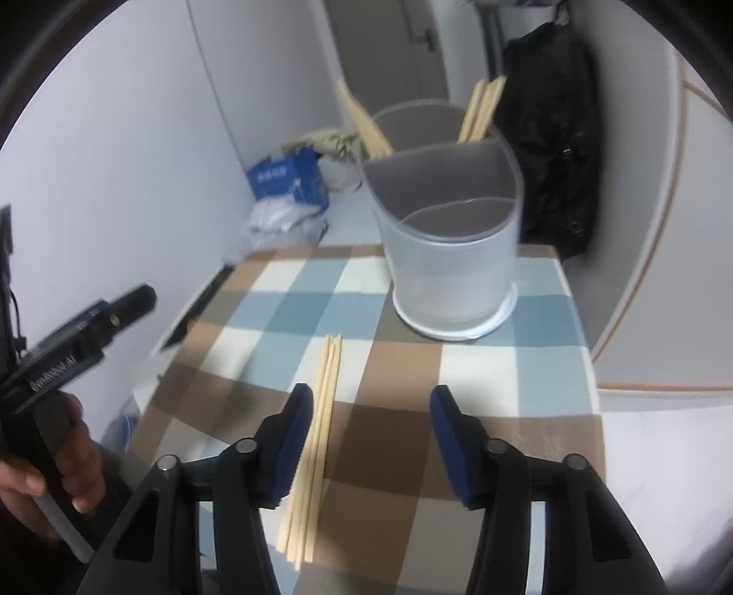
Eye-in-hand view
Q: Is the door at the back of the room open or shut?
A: The door at the back looks shut.
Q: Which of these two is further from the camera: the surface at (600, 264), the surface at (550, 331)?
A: the surface at (600, 264)
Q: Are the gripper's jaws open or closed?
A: The gripper's jaws are open.
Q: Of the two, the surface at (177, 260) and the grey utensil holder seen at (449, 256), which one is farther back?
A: the surface at (177, 260)
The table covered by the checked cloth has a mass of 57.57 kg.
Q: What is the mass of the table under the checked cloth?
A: 57.57 kg
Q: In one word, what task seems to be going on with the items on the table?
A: Sorting
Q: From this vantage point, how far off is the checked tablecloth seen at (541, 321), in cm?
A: 22.0 centimeters
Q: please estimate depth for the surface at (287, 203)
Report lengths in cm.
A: 120.5 centimeters
